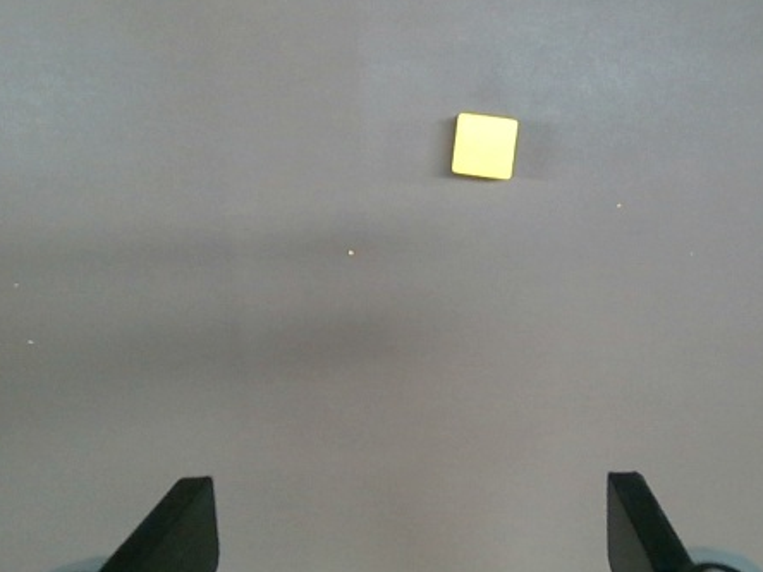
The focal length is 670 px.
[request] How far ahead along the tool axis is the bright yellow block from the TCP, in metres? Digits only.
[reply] 0.400
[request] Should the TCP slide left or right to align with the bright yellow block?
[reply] right
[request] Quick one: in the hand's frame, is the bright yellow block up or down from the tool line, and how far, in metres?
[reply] up: 0.094
